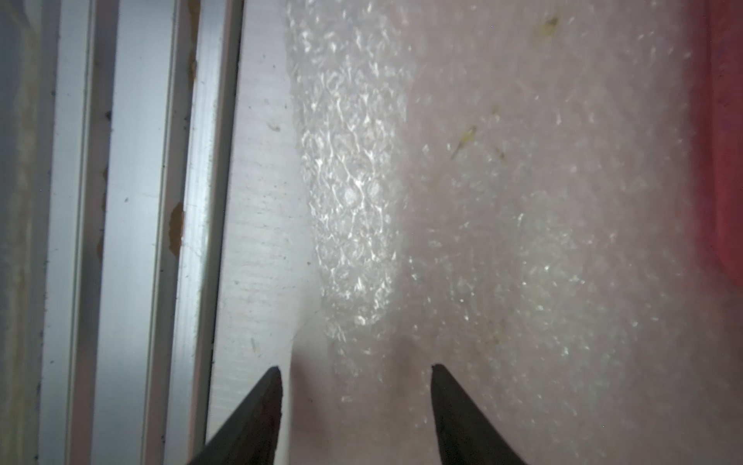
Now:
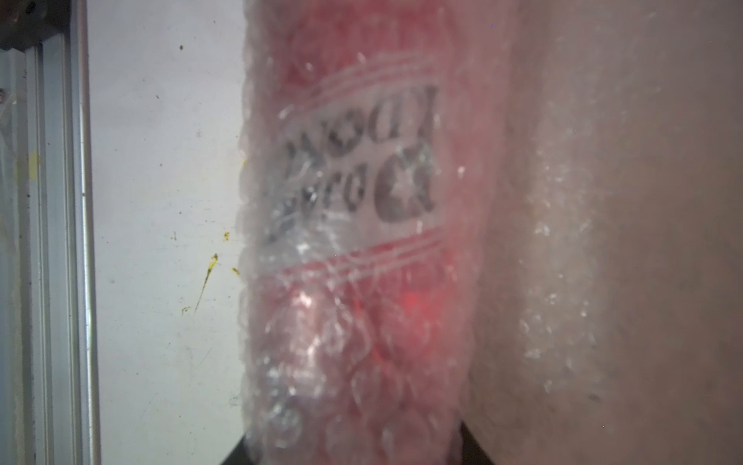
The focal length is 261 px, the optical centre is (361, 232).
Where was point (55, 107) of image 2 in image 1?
out of view
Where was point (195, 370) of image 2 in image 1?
[406, 268]
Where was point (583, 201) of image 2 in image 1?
out of view
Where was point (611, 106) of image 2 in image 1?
out of view
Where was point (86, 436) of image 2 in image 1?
[181, 355]
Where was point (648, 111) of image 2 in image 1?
out of view
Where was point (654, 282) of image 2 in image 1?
out of view
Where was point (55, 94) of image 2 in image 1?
out of view
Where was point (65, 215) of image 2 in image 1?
out of view
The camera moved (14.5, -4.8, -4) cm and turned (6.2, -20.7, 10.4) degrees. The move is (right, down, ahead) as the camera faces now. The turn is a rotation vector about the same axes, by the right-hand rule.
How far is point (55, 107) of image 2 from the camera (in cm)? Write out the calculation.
Same point in image 1: out of view, so can't triangulate
Depth ≈ 17.0 cm
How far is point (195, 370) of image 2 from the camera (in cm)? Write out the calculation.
Same point in image 1: (406, 268)
Lens distortion: small, but non-square pixels can throw off triangulation
Depth ≈ 13.4 cm
